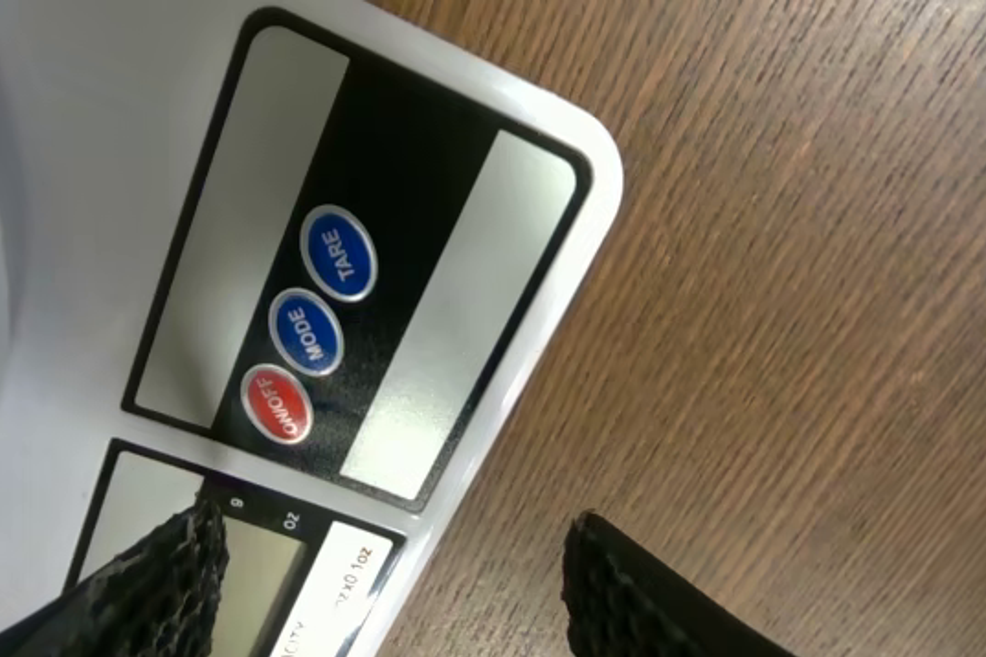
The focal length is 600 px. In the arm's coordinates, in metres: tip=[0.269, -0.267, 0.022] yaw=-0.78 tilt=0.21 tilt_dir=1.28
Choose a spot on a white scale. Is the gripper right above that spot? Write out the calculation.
White scale: at (267, 211)
Going straight down, the gripper lands at: (408, 494)
Error right in the picture: about -0.022 m
Error up in the picture: about 0.052 m
Picture right, in the arm's axes = (cos(yaw), sin(yaw)) = (cos(-0.78), sin(-0.78)) = (0.711, -0.703)
Picture up, in the arm's axes = (-sin(yaw), cos(yaw)) = (0.703, 0.711)
Move = error right * picture right + error up * picture up = -0.022 * (0.711, -0.703) + 0.052 * (0.703, 0.711) = (0.021, 0.052) m
Goal = tip + move = (0.269, -0.267) + (0.021, 0.052) = (0.290, -0.215) m
Distance to move = sqrt(0.021^2 + 0.052^2) = 0.056 m
Lined up (within 0.02 m)? 0.056 >= 0.02, so no
